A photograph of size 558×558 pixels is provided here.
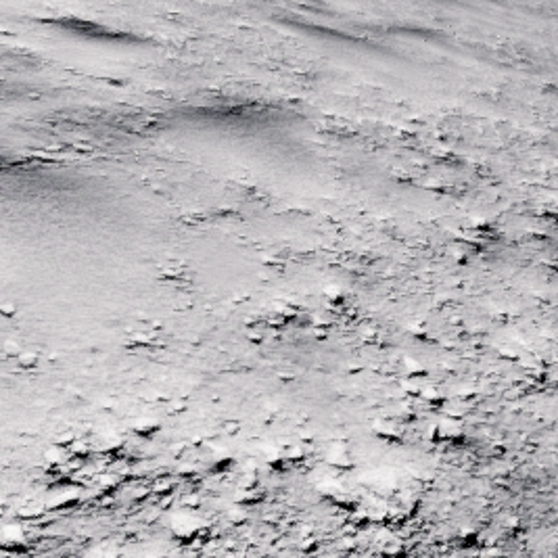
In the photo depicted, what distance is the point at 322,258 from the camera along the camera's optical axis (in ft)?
9.20

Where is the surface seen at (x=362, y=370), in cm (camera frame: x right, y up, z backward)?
(28, -30, -228)

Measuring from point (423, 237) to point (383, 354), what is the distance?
102 cm

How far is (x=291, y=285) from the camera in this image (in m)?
2.55

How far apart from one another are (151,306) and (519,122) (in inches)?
166

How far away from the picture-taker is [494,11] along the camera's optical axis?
31.3 ft

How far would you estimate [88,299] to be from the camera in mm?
2078

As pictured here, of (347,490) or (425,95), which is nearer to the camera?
(347,490)

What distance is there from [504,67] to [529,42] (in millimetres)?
1924

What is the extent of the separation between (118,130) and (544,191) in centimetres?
272

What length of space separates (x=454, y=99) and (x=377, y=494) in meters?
4.19

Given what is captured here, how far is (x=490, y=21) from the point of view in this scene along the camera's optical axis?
877cm

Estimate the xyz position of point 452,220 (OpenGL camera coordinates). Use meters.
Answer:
(0.90, 0.32, -3.49)

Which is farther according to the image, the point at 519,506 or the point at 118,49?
the point at 118,49

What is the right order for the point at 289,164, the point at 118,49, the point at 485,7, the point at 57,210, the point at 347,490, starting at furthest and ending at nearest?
the point at 485,7, the point at 118,49, the point at 289,164, the point at 57,210, the point at 347,490

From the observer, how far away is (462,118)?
4.98 m

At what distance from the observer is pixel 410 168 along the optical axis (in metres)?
3.87

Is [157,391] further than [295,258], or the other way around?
[295,258]

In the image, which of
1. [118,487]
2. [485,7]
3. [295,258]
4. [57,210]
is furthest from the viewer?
[485,7]

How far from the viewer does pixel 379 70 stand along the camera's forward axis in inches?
211

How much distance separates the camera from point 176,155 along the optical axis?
122 inches

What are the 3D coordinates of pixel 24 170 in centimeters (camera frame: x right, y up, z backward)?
(-99, 43, -256)

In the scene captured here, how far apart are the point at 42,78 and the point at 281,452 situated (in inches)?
93.7
